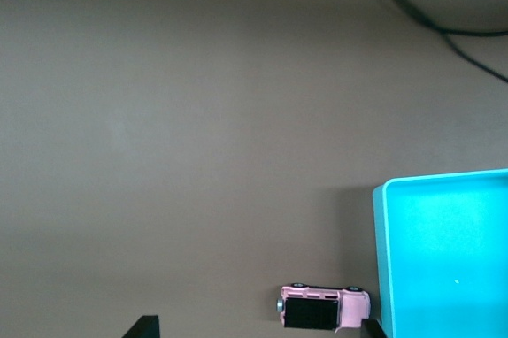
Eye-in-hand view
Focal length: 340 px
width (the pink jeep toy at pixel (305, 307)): 0.054 m
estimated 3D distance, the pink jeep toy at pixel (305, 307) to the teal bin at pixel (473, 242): 0.259 m
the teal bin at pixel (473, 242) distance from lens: 0.492 m
